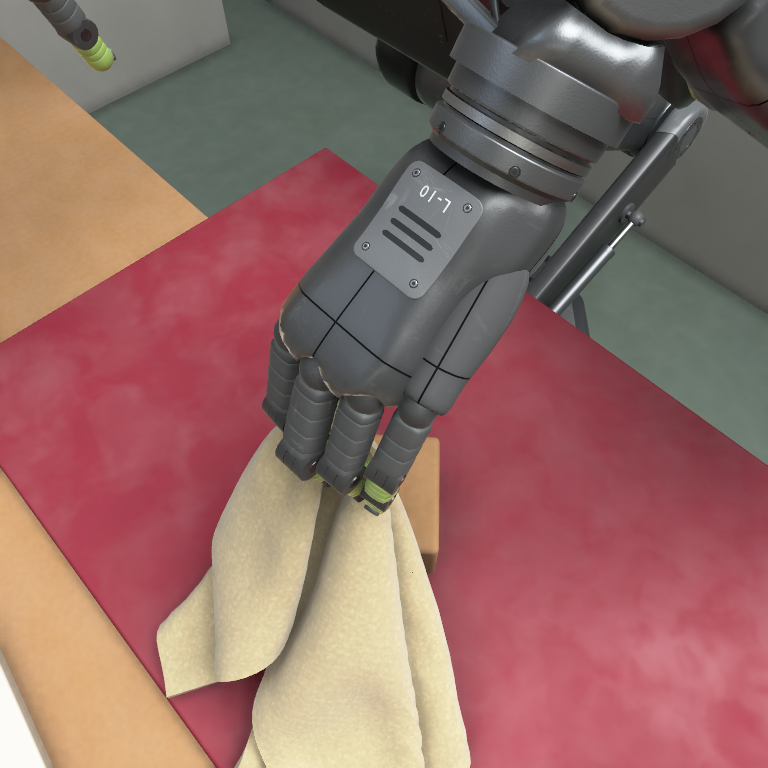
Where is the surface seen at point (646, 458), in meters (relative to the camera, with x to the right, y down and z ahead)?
(0.189, 0.054, 0.491)

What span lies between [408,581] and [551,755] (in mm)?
135

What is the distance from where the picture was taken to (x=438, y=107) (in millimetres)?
232

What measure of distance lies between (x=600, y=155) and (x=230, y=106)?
185.1cm

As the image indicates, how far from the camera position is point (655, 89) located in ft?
0.683

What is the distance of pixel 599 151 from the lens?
0.743 feet

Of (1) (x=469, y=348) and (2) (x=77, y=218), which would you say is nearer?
(1) (x=469, y=348)

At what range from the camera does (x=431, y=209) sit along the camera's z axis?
23.4cm

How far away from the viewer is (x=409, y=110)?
186.5cm

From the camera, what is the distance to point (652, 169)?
1013mm

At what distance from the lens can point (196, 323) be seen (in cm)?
55.7

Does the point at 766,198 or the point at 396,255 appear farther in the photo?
the point at 766,198

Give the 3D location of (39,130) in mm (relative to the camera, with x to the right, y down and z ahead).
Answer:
(-354, -261, 700)

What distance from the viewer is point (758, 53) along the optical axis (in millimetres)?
205

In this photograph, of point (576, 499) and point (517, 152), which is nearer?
point (517, 152)

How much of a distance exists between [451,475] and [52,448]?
0.290 meters

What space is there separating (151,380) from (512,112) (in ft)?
1.290

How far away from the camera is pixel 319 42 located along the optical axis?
2.040m

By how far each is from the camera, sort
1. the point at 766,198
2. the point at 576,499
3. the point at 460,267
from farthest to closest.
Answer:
the point at 766,198
the point at 576,499
the point at 460,267

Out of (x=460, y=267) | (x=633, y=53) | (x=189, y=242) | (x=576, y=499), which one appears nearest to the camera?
(x=633, y=53)

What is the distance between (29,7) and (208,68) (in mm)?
498

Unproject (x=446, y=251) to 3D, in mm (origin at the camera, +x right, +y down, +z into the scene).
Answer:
(21, -45, 232)

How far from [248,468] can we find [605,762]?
0.862ft
